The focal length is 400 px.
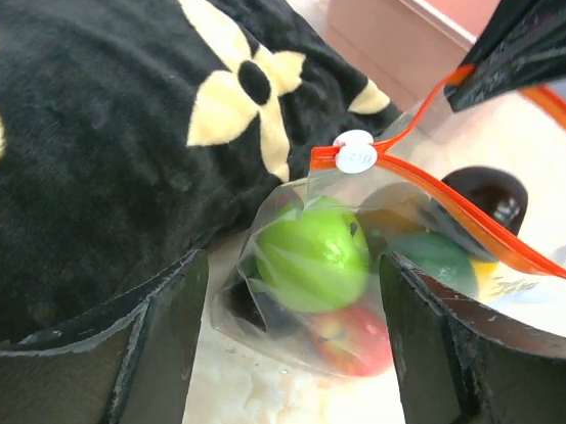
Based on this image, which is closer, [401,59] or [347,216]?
[347,216]

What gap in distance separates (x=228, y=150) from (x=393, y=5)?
1.036 ft

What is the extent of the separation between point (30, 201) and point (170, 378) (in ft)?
0.388

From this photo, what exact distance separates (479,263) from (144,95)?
21.4cm

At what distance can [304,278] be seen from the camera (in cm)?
24.5

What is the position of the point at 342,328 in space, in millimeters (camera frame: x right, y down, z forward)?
(39, 77, 264)

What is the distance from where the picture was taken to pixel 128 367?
0.081 m

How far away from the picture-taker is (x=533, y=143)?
0.574m

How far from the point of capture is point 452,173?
0.892 ft

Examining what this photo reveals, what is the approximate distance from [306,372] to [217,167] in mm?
185

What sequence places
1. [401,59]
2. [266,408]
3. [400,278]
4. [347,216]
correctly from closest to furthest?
[400,278] → [347,216] → [266,408] → [401,59]

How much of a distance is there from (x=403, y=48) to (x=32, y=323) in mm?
470

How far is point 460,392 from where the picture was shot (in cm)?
7.7

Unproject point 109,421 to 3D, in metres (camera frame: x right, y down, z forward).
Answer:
(-0.032, 0.039, 0.074)

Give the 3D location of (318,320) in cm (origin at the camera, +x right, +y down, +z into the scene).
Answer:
(2.4, 7.1, 26.3)

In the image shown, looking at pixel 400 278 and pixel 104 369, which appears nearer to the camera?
pixel 104 369

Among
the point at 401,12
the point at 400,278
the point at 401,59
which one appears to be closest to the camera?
the point at 400,278

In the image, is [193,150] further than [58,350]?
Yes

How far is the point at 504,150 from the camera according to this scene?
21.67 inches

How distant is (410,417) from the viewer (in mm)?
111

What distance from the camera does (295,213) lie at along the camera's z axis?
247 mm

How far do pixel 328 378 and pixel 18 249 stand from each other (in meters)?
0.251

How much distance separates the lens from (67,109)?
7.68 inches
